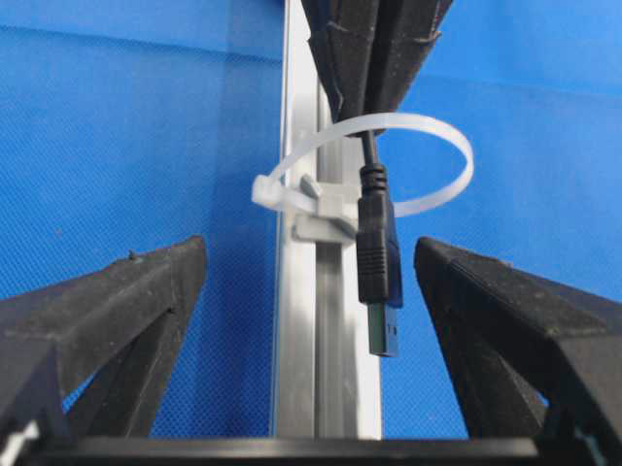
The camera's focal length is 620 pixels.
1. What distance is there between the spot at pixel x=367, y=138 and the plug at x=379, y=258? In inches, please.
1.2 inches
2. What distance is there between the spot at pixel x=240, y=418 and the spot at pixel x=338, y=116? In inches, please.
4.2 inches
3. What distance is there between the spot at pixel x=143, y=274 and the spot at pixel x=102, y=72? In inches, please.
6.3 inches
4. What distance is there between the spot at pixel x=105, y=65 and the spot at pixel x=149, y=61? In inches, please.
0.7 inches
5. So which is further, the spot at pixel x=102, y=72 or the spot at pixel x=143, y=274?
the spot at pixel x=102, y=72
